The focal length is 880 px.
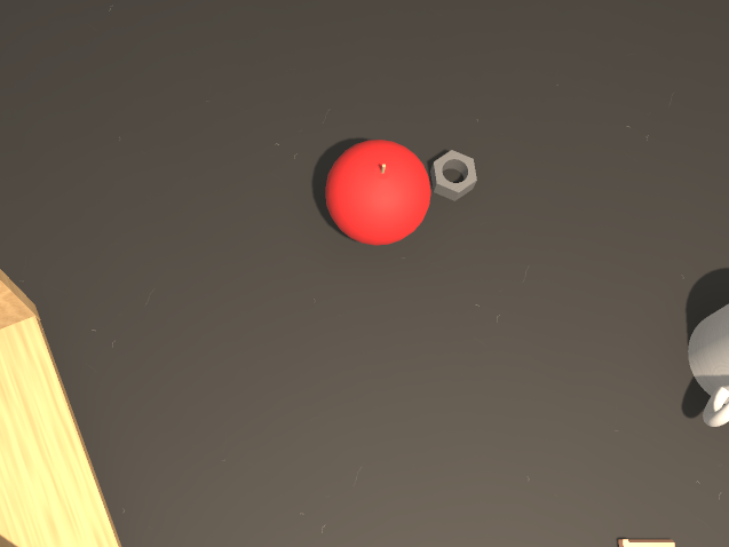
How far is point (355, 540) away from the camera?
0.620m

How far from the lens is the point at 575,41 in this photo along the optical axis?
76.7 centimetres

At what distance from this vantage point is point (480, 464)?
64.5 centimetres

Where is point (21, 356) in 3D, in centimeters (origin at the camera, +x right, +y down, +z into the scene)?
(-24.8, 6.0, 63.1)

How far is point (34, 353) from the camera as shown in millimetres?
632

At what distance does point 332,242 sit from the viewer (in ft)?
2.269

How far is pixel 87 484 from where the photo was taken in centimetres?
60.6

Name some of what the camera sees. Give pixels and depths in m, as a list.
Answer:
- nut (456,164): 0.711 m
- hex key (642,546): 0.628 m

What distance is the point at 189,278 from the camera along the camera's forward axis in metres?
0.673

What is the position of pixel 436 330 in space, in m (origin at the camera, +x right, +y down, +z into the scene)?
(0.055, 0.043, 0.675)

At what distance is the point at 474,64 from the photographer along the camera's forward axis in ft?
2.469
